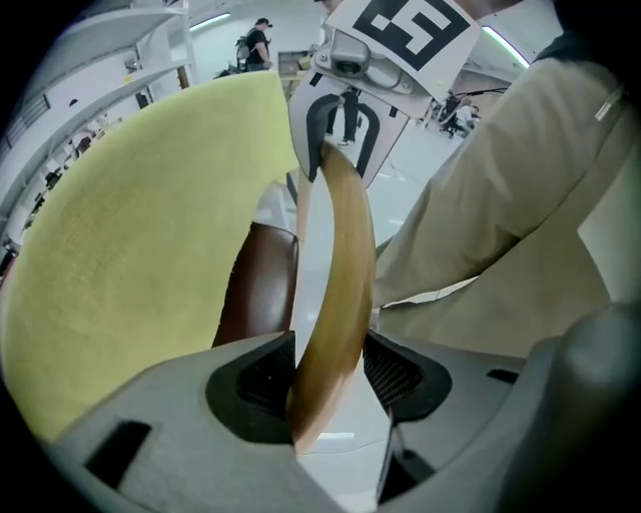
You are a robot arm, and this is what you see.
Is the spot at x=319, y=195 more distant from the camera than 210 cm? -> Nope
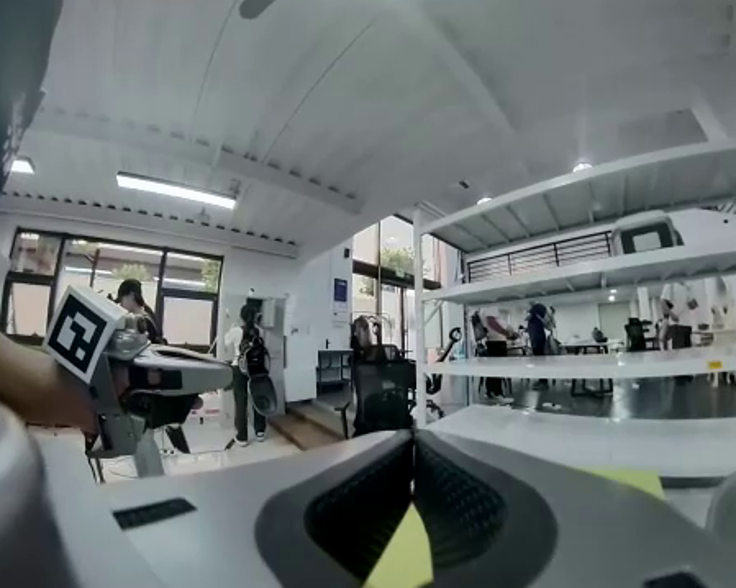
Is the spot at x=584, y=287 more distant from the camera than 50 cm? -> Yep
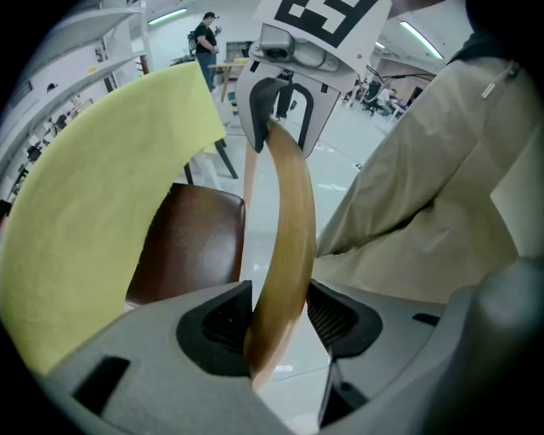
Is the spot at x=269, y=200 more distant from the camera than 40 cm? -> Yep
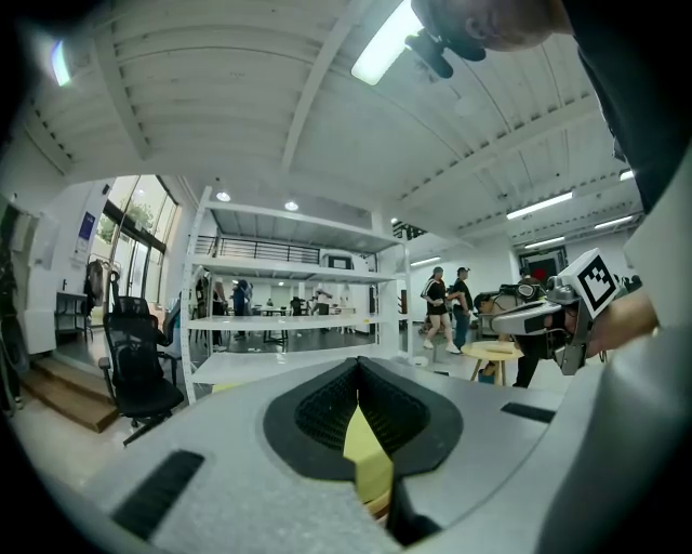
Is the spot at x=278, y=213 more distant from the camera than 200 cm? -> Nope
